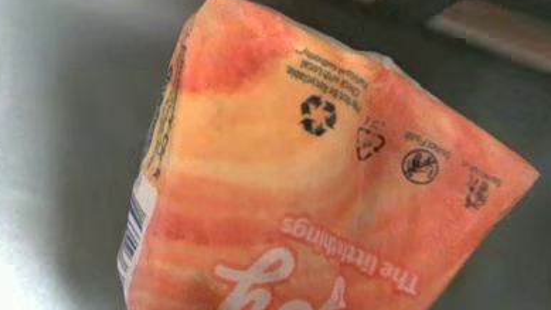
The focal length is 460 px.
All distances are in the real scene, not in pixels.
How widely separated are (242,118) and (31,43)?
3.10 inches

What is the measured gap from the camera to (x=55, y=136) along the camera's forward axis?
0.387 feet

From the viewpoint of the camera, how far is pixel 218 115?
0.216ft

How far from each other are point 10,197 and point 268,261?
9.0 centimetres

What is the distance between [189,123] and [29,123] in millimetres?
74

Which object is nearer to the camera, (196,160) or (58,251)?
(196,160)

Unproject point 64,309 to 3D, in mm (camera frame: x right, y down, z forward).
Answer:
(-59, 43, 124)

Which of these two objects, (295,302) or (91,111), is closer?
(295,302)

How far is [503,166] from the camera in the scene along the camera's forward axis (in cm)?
7.6

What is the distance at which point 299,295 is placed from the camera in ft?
0.22

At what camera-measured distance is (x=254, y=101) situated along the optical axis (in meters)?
0.07

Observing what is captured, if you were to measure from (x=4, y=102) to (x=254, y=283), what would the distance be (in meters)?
0.09

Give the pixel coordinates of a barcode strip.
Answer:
(135, 224)

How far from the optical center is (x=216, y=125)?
6.6cm

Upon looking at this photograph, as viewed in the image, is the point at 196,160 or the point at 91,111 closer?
the point at 196,160

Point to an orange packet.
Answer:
(310,214)

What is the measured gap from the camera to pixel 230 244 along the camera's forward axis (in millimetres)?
65

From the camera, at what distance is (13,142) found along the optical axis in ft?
0.39

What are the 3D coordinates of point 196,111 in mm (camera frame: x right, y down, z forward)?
(-11, -6, 65)
